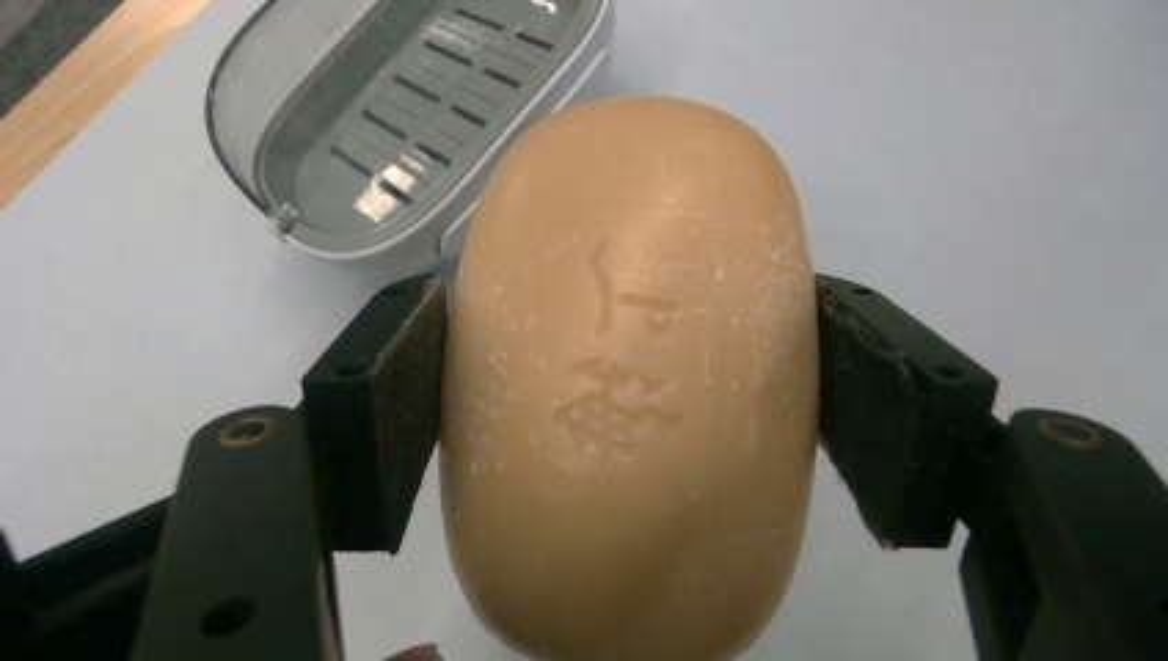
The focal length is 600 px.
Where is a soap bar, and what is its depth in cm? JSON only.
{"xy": [629, 378], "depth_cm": 8.0}
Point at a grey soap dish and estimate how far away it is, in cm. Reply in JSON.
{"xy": [376, 95], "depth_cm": 20.1}
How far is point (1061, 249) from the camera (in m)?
0.20
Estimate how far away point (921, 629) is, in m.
0.18
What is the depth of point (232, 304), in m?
0.22
